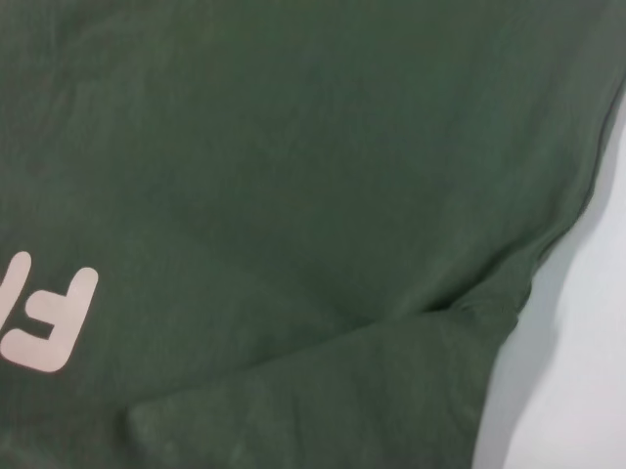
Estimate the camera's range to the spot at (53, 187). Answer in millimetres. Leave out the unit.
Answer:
288
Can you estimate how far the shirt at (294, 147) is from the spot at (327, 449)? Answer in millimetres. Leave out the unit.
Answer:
131
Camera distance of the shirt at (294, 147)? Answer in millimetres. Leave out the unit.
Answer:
268
